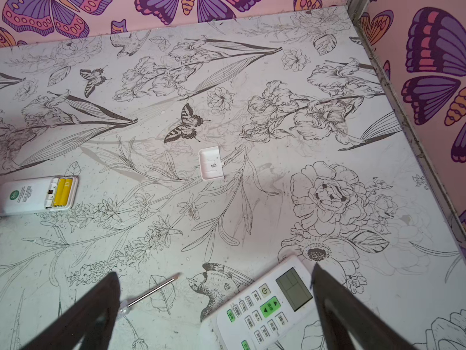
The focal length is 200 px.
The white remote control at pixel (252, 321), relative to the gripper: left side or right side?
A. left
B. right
B
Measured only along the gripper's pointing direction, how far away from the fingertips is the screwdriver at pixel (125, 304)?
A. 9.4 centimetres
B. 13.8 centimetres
A
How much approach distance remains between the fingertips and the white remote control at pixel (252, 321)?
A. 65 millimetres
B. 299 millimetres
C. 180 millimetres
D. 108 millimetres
A
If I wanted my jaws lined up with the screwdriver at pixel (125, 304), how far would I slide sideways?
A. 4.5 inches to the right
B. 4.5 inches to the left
B
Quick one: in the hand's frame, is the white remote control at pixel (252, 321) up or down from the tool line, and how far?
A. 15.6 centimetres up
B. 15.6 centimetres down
B
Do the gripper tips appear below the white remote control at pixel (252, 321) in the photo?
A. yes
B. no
B
